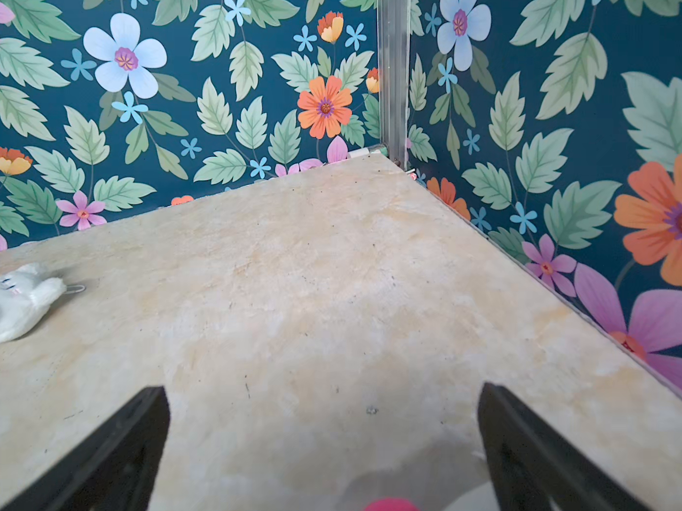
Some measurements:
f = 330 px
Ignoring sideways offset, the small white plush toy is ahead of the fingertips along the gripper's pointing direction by 156 millimeters.
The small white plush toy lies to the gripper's left.
